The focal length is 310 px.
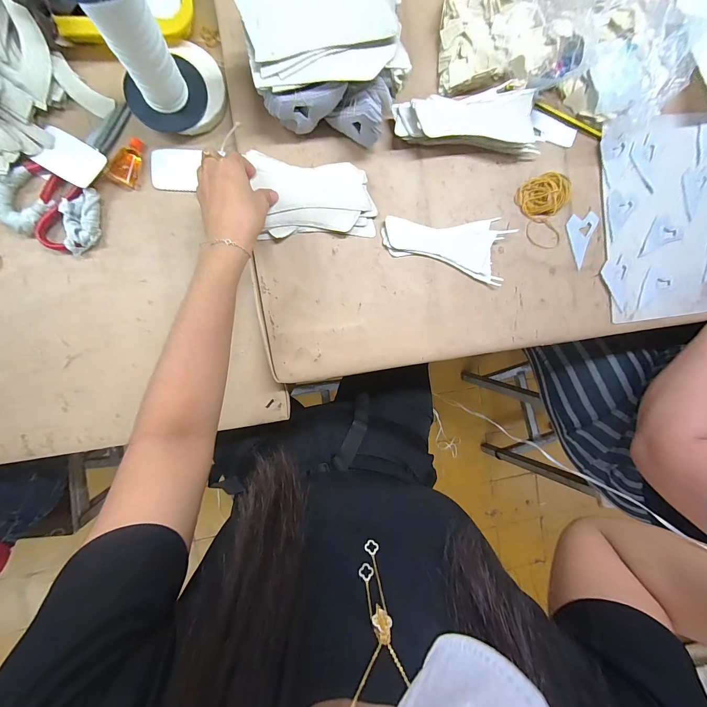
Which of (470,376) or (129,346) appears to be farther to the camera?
(470,376)

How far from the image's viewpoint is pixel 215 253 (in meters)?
0.297

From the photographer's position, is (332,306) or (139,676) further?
(332,306)

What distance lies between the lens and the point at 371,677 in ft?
0.527

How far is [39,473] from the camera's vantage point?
55.0 cm

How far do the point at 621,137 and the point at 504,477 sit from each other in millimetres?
1169

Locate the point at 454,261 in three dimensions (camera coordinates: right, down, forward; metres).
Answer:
(0.143, -0.129, 0.434)

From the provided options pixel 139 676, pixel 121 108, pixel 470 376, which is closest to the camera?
pixel 139 676

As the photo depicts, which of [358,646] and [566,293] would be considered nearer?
[358,646]

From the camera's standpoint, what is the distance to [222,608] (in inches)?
6.83

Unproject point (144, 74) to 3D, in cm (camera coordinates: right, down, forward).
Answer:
(-22.5, -30.1, 33.2)

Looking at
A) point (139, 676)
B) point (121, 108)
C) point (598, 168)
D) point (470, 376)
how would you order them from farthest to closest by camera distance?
point (470, 376) > point (598, 168) > point (121, 108) > point (139, 676)

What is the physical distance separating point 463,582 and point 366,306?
1.044 ft

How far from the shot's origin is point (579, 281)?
467mm

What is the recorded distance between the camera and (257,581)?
18.5cm

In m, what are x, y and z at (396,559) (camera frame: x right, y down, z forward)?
(0.030, 0.144, 0.216)

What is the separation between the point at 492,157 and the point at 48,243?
1.982 ft

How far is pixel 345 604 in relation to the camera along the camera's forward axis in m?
0.192

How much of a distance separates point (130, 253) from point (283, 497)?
0.395 meters

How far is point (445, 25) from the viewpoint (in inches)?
15.74

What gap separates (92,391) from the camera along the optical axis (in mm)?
421

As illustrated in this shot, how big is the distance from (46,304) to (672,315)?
35.52 inches

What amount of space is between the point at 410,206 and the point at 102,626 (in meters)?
0.488
